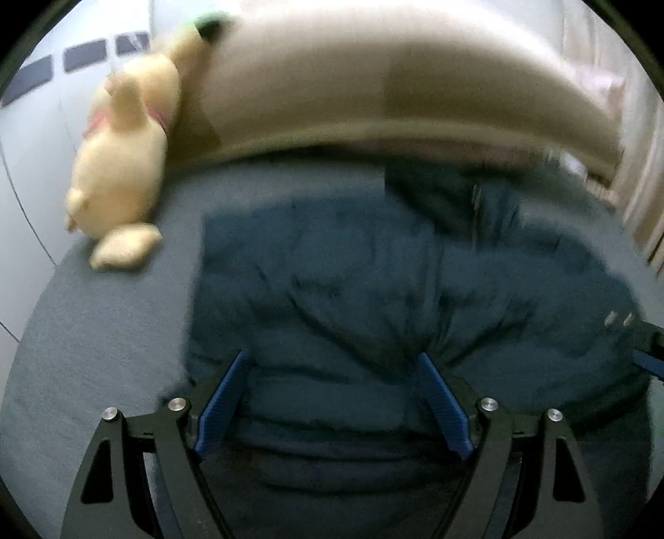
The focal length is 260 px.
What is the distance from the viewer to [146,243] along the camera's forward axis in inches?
8.53

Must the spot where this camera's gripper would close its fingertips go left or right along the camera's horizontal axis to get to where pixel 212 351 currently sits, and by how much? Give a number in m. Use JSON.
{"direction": "left", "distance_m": 0.065}

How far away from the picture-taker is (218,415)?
0.074 metres

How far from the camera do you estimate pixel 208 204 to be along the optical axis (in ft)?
0.977

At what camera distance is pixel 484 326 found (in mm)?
120

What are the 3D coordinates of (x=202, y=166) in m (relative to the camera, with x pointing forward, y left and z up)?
(0.389, 0.240, 0.218)

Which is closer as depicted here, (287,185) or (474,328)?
(474,328)

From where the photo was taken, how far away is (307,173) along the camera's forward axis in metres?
0.351

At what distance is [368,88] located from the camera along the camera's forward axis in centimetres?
28.8

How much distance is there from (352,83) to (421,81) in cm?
10.5

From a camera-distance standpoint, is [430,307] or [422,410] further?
[430,307]

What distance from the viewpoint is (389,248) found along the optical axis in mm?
181

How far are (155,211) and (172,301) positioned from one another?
7.73 inches

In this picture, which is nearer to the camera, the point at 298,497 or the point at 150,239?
the point at 298,497

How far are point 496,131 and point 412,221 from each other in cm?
29.6

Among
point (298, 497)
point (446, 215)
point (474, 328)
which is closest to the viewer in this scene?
point (298, 497)

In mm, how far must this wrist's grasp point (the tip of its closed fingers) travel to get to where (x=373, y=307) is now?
33

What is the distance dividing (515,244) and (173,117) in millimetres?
502

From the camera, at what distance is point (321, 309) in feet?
0.450

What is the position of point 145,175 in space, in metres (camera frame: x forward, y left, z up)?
(0.228, 0.230, 0.135)

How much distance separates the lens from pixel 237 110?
31.7 cm

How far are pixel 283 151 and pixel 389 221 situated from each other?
302 mm

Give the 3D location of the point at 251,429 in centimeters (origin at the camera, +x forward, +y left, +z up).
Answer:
(10.2, 3.8, -7.0)

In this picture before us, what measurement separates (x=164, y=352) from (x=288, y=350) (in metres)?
0.115

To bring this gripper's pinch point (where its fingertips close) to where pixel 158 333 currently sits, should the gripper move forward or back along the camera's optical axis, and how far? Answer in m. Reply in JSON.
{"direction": "forward", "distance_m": 0.039}

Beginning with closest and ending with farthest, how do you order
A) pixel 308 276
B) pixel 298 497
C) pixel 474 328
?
pixel 298 497 < pixel 474 328 < pixel 308 276

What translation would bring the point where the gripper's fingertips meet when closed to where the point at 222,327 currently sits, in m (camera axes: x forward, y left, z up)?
(0.002, 0.061, 0.010)
